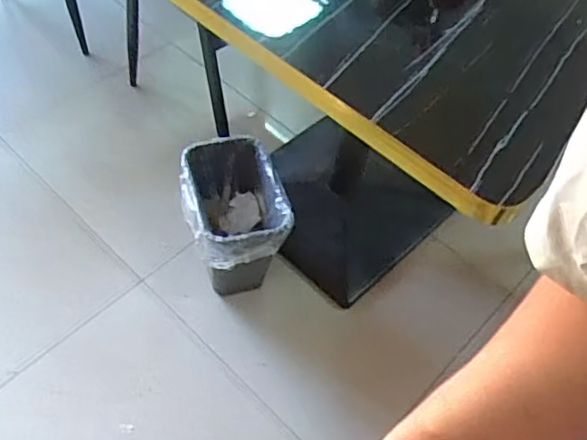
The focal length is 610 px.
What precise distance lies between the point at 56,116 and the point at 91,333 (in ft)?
2.011

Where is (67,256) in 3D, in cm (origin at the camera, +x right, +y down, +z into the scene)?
(-49.8, 8.0, 131.7)

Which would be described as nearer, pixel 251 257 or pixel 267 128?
pixel 251 257

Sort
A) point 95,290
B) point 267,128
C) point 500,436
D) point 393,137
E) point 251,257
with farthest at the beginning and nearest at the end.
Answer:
point 267,128
point 95,290
point 251,257
point 393,137
point 500,436

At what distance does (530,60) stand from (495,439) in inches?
22.19

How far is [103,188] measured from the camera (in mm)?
1462

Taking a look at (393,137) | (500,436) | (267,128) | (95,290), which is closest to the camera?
(500,436)

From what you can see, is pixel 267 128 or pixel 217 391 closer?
pixel 217 391

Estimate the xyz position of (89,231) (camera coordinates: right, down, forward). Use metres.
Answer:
(-0.458, 0.027, 1.348)

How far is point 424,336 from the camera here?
1.382m

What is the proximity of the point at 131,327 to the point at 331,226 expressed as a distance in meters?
0.537

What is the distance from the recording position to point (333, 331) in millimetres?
1352

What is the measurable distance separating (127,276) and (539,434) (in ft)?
3.375

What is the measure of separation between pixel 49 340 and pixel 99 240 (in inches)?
9.65

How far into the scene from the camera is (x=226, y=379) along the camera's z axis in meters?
1.223

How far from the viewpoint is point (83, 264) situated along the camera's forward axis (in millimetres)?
1311

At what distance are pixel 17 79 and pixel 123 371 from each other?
0.834 m

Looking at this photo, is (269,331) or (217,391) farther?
(269,331)

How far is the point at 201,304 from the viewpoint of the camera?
1311 mm

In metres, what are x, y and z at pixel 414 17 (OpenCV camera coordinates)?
(0.187, -0.315, 0.971)

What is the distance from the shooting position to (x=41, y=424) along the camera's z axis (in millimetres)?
1116

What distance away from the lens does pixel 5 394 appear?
44.77 inches

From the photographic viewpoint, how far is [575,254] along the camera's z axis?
358mm
